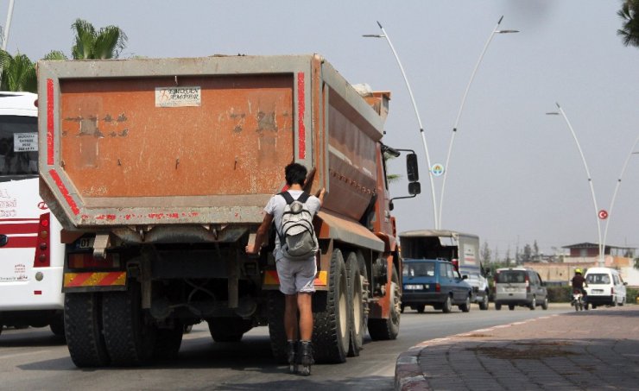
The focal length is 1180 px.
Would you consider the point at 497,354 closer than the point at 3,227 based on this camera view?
Yes

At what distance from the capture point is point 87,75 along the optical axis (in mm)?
11297

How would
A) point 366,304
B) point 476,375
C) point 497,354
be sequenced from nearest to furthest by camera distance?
point 476,375
point 497,354
point 366,304

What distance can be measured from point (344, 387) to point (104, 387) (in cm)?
200

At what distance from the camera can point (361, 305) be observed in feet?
44.1

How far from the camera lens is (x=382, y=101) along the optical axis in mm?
16125

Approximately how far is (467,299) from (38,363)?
27.9 m

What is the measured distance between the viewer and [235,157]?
1123cm

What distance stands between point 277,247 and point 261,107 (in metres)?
1.37

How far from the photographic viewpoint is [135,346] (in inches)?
464

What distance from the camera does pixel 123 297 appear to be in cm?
1169

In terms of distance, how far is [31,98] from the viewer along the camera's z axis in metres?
16.2

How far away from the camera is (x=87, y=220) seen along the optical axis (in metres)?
11.2

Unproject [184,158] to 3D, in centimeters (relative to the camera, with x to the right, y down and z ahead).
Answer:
(-130, -36, 1130)

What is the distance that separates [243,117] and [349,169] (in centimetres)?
238

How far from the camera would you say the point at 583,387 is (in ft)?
25.3

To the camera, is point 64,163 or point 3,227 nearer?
point 64,163

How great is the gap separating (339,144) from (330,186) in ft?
2.58

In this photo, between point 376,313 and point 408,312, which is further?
point 408,312

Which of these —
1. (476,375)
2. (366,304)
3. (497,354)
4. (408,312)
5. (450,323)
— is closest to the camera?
(476,375)

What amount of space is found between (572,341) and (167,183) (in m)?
4.59

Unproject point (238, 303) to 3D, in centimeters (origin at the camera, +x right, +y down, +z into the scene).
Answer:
(-80, 107, 1166)

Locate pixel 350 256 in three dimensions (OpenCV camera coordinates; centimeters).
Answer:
(33, 67, 1284)
